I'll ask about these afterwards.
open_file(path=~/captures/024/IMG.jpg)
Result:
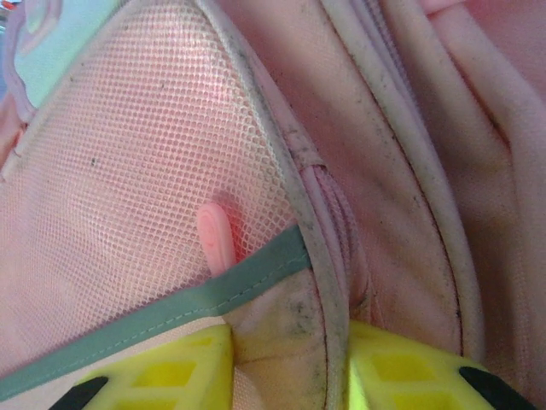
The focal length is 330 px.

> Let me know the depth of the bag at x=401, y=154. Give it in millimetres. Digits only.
93
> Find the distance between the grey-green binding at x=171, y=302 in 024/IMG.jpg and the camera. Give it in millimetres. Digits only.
91
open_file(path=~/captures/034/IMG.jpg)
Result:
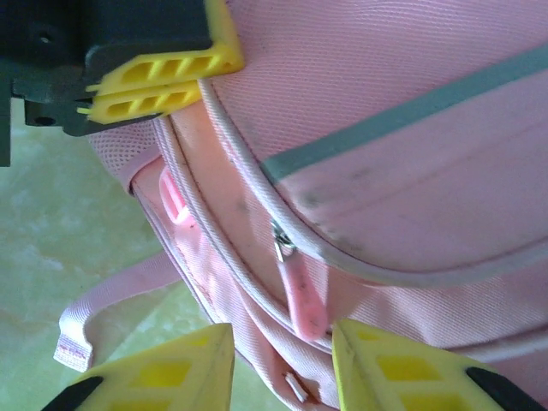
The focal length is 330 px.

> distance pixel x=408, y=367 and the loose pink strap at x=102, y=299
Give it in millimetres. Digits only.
192
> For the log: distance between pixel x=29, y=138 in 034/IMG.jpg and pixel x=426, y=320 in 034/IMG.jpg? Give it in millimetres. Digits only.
309
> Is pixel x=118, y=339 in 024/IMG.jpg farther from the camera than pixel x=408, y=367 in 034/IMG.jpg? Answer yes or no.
yes
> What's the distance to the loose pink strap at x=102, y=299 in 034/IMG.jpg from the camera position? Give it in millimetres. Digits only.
205
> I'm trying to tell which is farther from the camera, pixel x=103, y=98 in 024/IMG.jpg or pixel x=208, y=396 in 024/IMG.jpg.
pixel x=103, y=98 in 024/IMG.jpg
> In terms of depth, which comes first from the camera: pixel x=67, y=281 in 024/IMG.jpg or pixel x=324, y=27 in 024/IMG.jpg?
pixel x=324, y=27 in 024/IMG.jpg
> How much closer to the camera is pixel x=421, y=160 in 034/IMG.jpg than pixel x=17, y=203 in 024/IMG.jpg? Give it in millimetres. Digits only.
30
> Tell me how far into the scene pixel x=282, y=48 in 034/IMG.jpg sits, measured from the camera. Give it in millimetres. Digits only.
131
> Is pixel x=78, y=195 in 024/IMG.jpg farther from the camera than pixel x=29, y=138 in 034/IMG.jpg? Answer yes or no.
no
